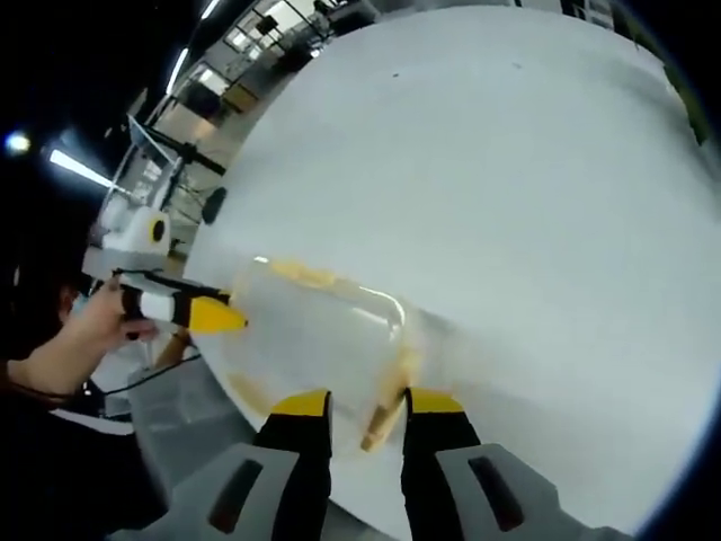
Looking through the camera, pixel column 283, row 161 is about 38.3 centimetres away.
Depth-wise, of pixel column 219, row 441 and pixel column 484, row 312, the nearer is pixel column 484, row 312.
Pixel column 212, row 227 sits 49.0 centimetres from the camera.
Pixel column 261, row 85 lies at roughly 312.9 centimetres from the camera.
Pixel column 372, row 327 appears at a camera distance of 20.1 centimetres.
The distance from the camera to pixel column 456, row 388 comes out to 15.8 centimetres.
